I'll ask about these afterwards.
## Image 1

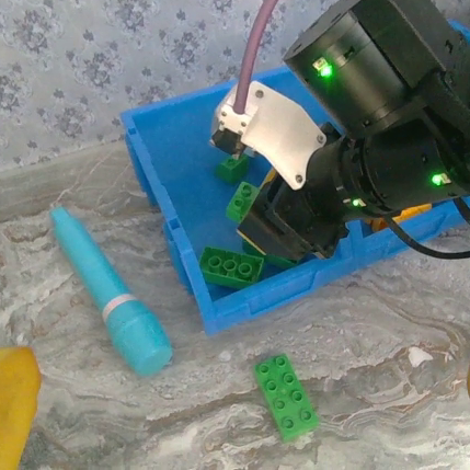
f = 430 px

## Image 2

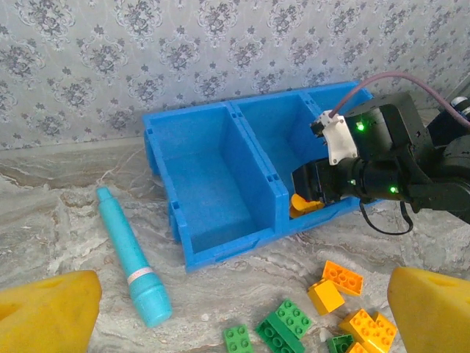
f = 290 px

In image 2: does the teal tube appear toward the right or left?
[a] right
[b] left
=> b
